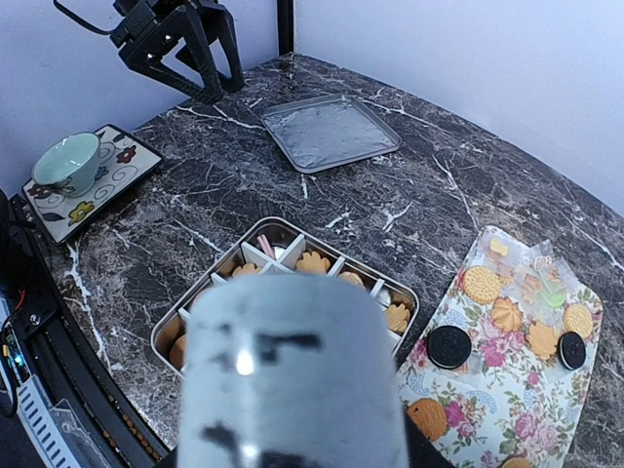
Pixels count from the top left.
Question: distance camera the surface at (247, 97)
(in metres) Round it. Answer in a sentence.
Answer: The distance between the lens and the surface at (247, 97) is 0.61 m.

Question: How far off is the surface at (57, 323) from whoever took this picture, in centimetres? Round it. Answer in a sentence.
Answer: The surface at (57, 323) has a depth from the camera of 31 cm.

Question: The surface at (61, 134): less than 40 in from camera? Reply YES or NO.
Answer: YES

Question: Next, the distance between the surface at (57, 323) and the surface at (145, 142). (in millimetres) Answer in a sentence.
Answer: The straight-line distance between the surface at (57, 323) and the surface at (145, 142) is 339 mm.

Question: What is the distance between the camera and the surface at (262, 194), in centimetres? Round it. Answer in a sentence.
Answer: The depth of the surface at (262, 194) is 44 cm.

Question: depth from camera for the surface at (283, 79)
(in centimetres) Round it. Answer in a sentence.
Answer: The surface at (283, 79) is at a depth of 66 cm.

